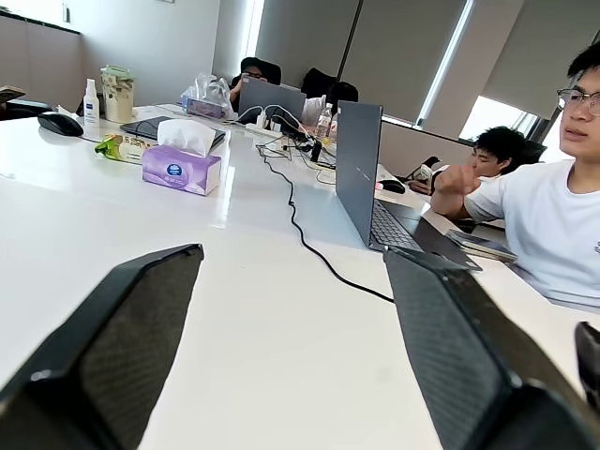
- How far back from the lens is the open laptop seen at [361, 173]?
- The depth is 20.8 in.
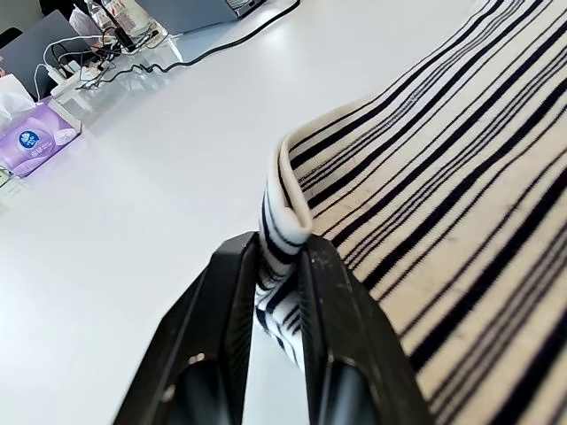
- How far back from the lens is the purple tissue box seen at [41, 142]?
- The depth is 16.7 in.
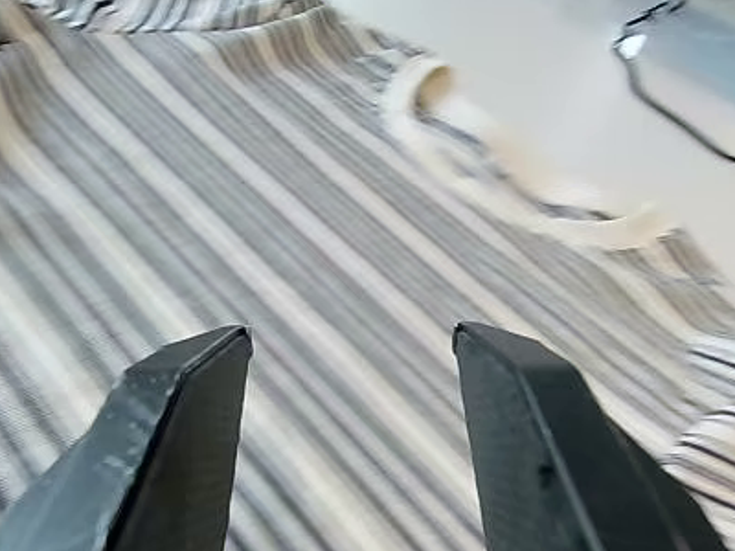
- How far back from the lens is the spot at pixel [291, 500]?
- The depth is 5.9 in.
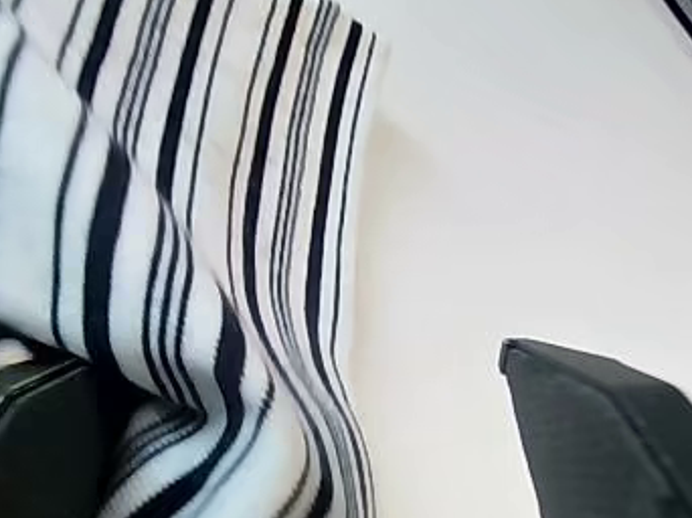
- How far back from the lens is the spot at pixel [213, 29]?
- The depth is 5.7 in.
